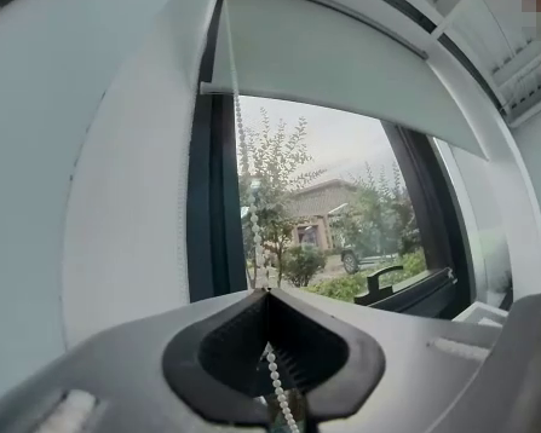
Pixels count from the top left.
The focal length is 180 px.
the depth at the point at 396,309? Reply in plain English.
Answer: Seen from the camera, the point at 396,309 lies at a depth of 36.6 centimeters.
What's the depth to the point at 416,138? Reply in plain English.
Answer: From where the picture was taken, the point at 416,138 is about 55.3 centimeters away.
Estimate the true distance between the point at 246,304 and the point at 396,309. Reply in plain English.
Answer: Measured in 3D, the distance from the point at 246,304 to the point at 396,309 is 45.4 centimeters.
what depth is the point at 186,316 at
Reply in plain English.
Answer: In camera coordinates, the point at 186,316 has a depth of 6.9 centimeters.
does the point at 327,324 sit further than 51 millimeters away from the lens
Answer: Yes
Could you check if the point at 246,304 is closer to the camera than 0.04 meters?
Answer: No
